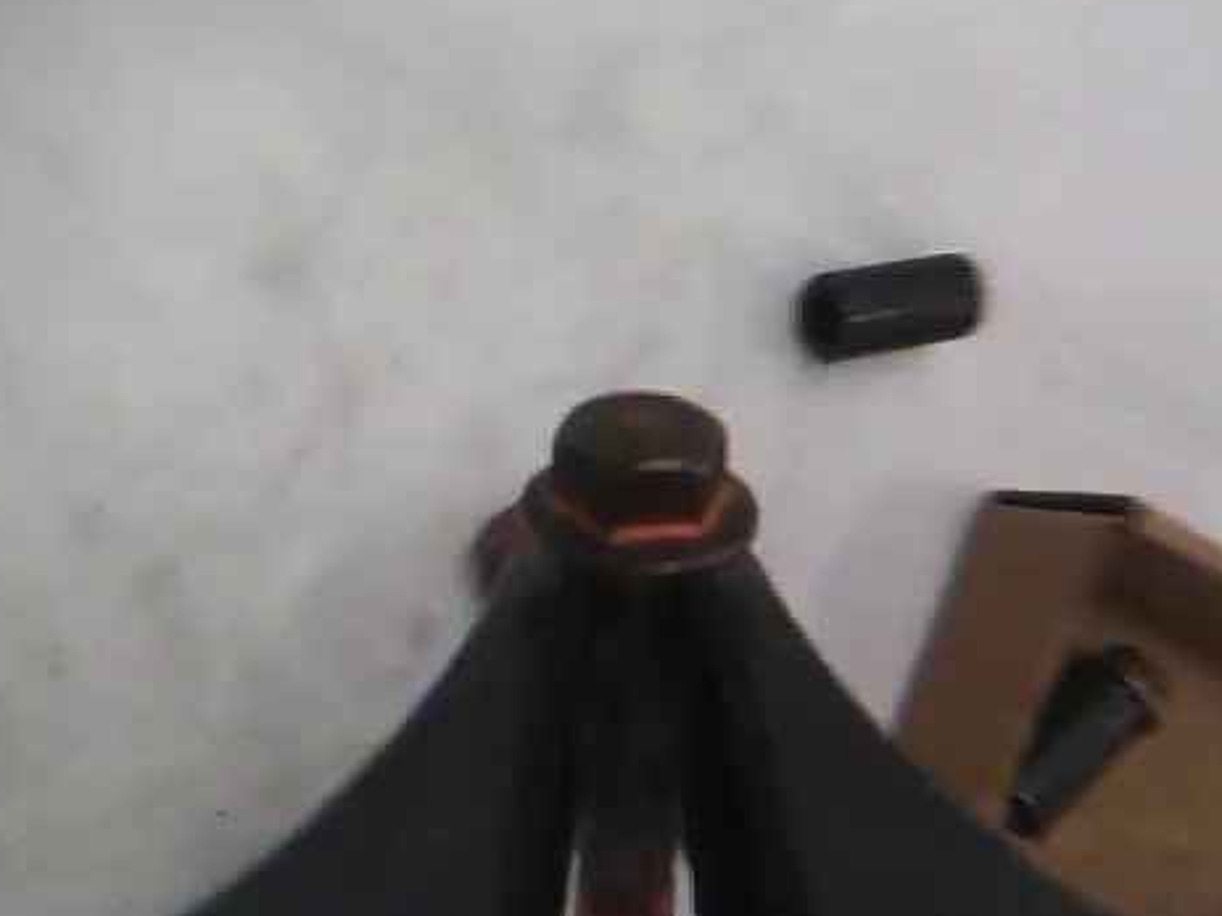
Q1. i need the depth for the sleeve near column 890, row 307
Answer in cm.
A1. approximately 24.2cm

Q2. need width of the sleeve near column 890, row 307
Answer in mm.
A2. approximately 17mm

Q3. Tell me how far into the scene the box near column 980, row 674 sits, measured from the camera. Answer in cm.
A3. approximately 24.7cm

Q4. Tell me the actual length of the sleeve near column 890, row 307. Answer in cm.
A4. approximately 3.7cm

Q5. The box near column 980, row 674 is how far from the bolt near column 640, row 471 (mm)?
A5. approximately 172mm

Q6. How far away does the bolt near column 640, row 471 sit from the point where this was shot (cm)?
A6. approximately 10.0cm

